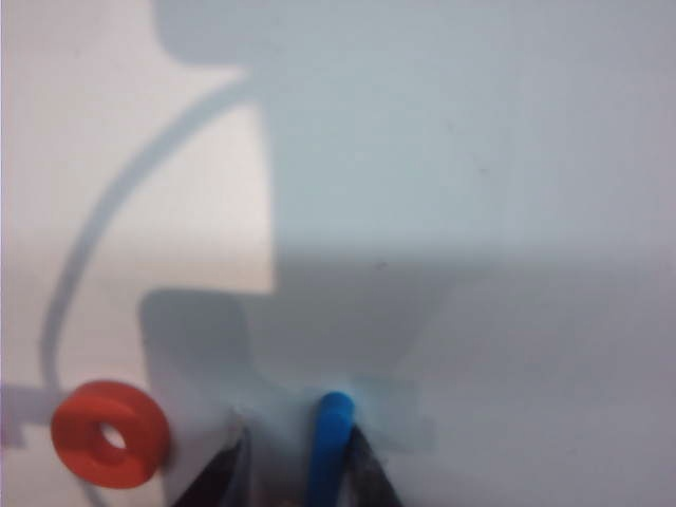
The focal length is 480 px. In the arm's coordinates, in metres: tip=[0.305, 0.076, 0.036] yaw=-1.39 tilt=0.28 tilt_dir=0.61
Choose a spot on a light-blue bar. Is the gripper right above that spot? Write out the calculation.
Light-blue bar: at (333, 444)
Spot straight below the gripper: (306, 418)
Gap right in the image ≈ 0.006 m
Gap up in the image ≈ -0.002 m
Image right, in the arm's axes = (cos(yaw), sin(yaw)) = (cos(-1.39), sin(-1.39)) = (0.180, -0.984)
Image up, in the arm's axes = (-sin(yaw), cos(yaw)) = (0.984, 0.180)
Move = gap right × image right + gap up × image up = 0.006 × (0.180, -0.984) + (-0.002) × (0.984, 0.180) = (-0.001, -0.006) m
Goal = tip + move = (0.305, 0.076) + (-0.001, -0.006) = (0.304, 0.070) m
Length of the move = √((-0.001)² + (-0.006)²) = 0.006 m
Lined up (within 0.02 m)? 0.006 < 0.02, so yes
